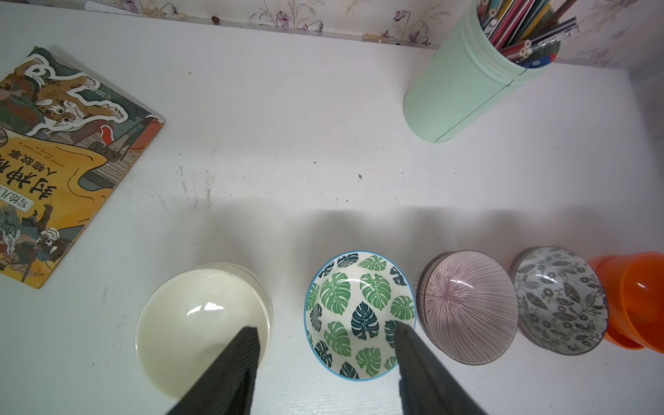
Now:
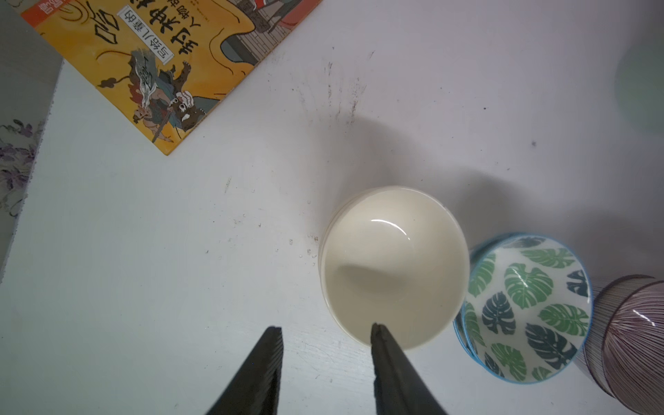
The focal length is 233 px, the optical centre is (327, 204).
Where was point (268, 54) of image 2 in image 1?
[124, 176]
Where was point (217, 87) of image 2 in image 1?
[80, 215]
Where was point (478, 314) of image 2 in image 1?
[348, 329]
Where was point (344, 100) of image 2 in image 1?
[199, 190]
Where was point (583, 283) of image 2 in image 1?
[400, 276]
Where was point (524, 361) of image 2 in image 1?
[380, 357]
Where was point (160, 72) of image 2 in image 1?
[22, 219]
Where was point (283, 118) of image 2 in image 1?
[147, 221]
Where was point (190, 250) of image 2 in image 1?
[74, 370]
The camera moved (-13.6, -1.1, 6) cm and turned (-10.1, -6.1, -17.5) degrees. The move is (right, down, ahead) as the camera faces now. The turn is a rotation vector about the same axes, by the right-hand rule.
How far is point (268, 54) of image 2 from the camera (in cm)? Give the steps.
In image 1: (124, 176)
Lens distortion: small, but non-square pixels can throw off triangulation
Depth by eye ≈ 24.9 cm
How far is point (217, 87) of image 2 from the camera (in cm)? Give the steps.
In image 1: (80, 215)
Lens distortion: small, but non-square pixels can throw off triangulation
Depth by eye ≈ 24.0 cm
